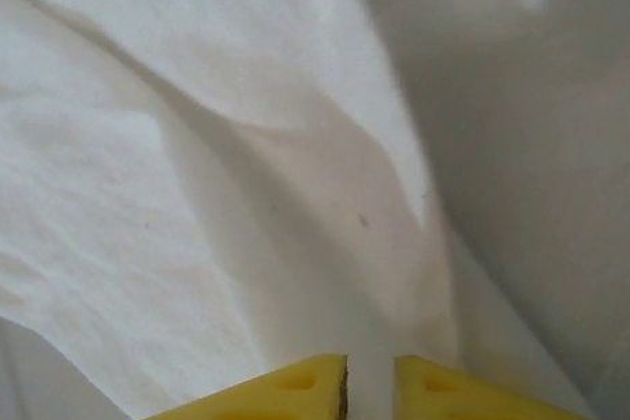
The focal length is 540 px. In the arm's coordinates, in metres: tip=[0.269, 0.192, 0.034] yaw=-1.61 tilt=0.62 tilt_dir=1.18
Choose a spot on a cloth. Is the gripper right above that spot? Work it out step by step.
Cloth: pixel (134, 133)
Spot straight below the gripper: (423, 333)
Error right in the image ≈ -0.089 m
Error up in the image ≈ 0.033 m
Image right, in the arm's axes = (cos(yaw), sin(yaw)) = (cos(-1.61), sin(-1.61)) = (-0.039, -0.999)
Image up, in the arm's axes = (-sin(yaw), cos(yaw)) = (0.999, -0.039)
Move = error right × image right + error up × image up = -0.089 × (-0.039, -0.999) + 0.033 × (0.999, -0.039) = (0.036, 0.088) m
Target = tip + move = (0.269, 0.192) + (0.036, 0.088) = (0.305, 0.280) m
Distance to move = √(0.036² + 0.088²) = 0.095 m
Lined up (within 0.02 m)? 0.095 ≥ 0.02, so no
